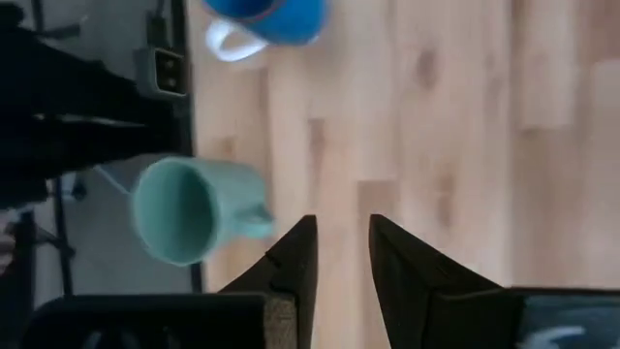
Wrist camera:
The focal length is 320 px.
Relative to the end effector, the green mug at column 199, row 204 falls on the left.
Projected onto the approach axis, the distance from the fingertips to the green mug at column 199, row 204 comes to twenty centimetres.
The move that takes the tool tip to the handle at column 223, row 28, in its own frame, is eight centimetres left, eight centimetres up and seventeen centimetres forward.
